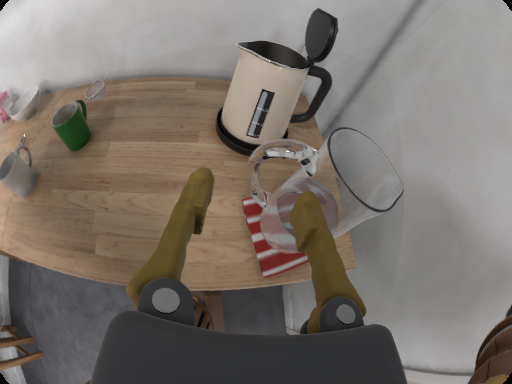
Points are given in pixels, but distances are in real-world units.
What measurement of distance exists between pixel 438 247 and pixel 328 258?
460mm

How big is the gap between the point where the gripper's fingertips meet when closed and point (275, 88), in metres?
0.23

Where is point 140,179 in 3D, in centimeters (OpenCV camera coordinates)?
(-22.9, -2.5, 32.6)

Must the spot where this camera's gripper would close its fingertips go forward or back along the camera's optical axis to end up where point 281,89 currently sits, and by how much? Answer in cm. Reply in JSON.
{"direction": "forward", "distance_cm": 14.8}

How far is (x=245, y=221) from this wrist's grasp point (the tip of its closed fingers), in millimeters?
219

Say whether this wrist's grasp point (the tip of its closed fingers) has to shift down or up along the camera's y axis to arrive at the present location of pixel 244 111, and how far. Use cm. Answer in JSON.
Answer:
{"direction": "up", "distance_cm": 15.5}

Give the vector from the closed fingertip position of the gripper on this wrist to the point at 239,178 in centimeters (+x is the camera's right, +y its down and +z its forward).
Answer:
(-3.3, -3.2, 24.9)

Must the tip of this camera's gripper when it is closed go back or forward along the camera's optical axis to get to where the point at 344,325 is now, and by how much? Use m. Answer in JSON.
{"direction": "back", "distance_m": 0.084}

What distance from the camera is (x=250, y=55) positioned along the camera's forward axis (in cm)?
25.2

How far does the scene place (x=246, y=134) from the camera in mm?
371

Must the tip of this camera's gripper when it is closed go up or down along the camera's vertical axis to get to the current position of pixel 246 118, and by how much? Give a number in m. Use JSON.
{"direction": "up", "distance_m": 0.144}

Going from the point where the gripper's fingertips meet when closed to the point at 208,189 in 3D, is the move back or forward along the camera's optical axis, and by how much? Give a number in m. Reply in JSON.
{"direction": "back", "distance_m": 0.023}

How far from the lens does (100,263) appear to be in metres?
0.24

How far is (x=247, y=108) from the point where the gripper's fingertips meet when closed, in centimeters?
24.6

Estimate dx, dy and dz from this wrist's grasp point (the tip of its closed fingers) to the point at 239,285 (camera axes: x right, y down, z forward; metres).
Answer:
(-0.027, 0.156, 0.159)

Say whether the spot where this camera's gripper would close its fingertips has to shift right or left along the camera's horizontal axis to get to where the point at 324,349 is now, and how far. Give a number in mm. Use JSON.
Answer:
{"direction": "right", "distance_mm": 19}

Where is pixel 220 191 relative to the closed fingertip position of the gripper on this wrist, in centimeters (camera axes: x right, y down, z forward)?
(-6.8, -0.5, 22.6)

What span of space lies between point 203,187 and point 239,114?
0.901ft

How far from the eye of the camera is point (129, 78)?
1.450ft

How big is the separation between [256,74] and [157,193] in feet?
0.91
